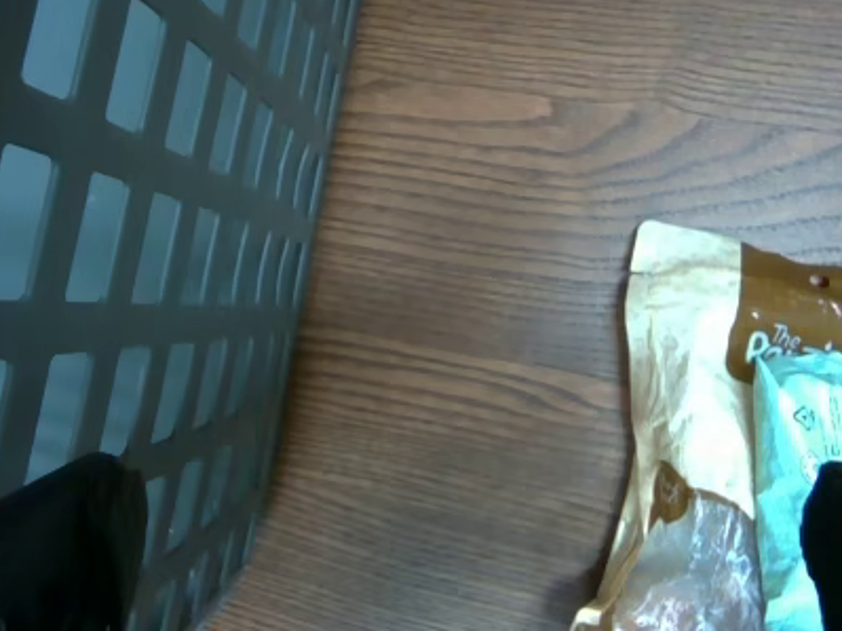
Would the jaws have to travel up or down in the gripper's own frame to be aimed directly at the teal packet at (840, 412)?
down
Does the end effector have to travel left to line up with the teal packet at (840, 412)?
no
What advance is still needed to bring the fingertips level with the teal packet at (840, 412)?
12.5cm
